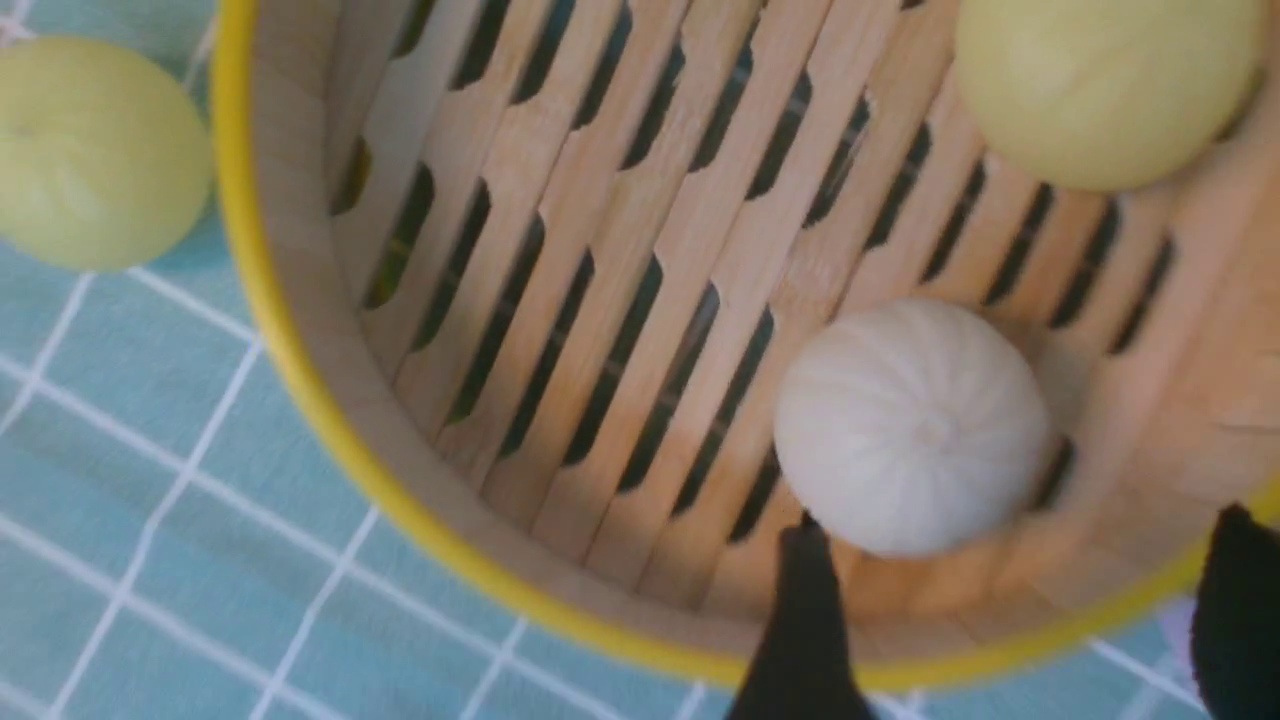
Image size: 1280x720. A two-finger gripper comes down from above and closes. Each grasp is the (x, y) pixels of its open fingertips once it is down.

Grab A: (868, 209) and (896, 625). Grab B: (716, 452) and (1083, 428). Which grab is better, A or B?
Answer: B

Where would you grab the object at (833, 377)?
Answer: [[730, 432], [1065, 420]]

